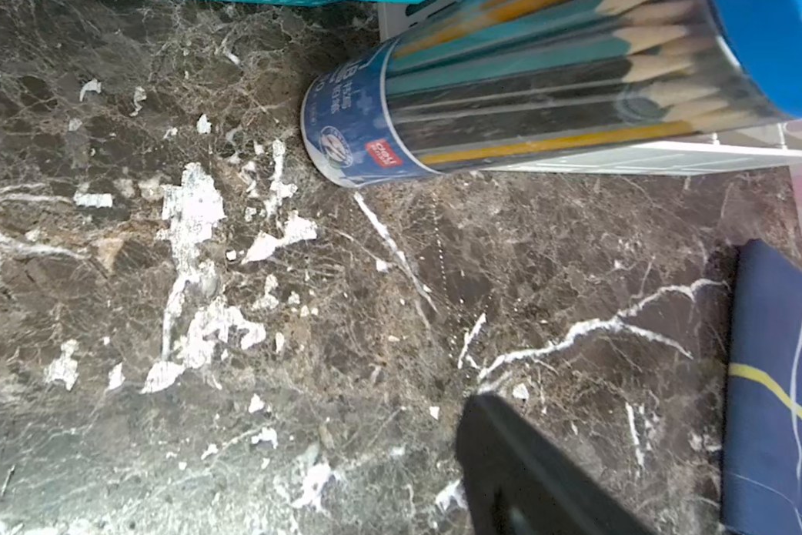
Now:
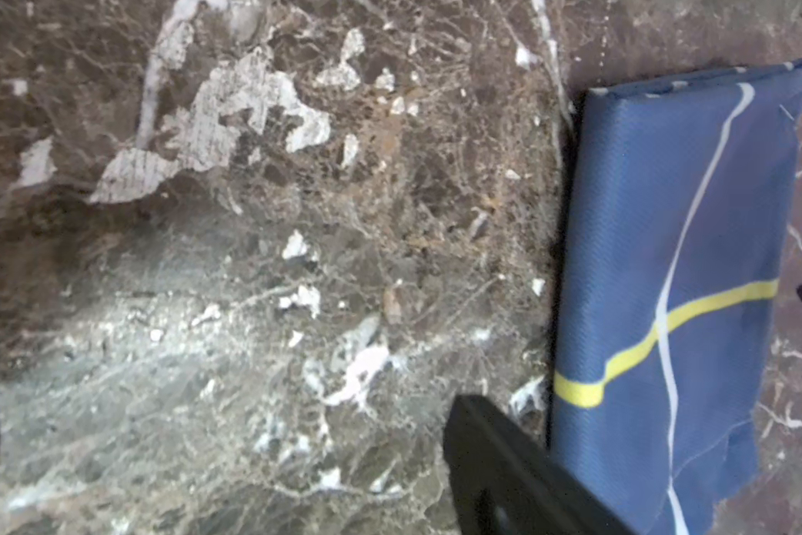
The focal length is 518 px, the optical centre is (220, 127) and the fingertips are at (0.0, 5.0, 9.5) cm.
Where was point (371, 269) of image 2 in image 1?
[306, 413]
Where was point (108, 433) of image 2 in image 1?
[162, 529]
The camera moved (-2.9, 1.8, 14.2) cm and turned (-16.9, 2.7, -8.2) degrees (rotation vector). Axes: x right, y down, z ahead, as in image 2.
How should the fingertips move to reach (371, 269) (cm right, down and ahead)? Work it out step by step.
Same point in image 1: (306, 413)
Lens distortion: small
Corrected for the turn = (306, 413) rotated by (16.9, -2.7, 8.2) degrees = (246, 243)
Parallax in x = 246 − 371 = -125 px
Pixels from centre = 246 − 220 = 26 px
Depth = (focal length × move right − pixels from centre × move ahead) ÷ parallax = (518 × (-2.9) − 26 × 14.2) ÷ (-125) = (-1502.2 − 369.2) ÷ (-125) = -1871.4 ÷ (-125) = 15.0 cm
Right of the camera ≈ 4.4 cm
Down from the camera ≈ 3.8 cm
Offset = (right, down, depth) − fingertips = (4.4, 3.8, 15.0) − (0.0, 5.0, 9.5) = (4.4, -1.2, 5.5) cm
Between the fingers? no
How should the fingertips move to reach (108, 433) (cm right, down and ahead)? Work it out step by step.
Same point in image 1: (162, 529)
Lens distortion: small, but non-square pixels can throw off triangulation
Estimated depth ≈ 12.7 cm
Right of the camera ≈ -2.7 cm
Down from the camera ≈ 7.0 cm
Offset = (right, down, depth) − fingertips = (-2.7, 7.0, 12.7) − (0.0, 5.0, 9.5) = (-2.7, 2.0, 3.2) cm
Between the fingers? no
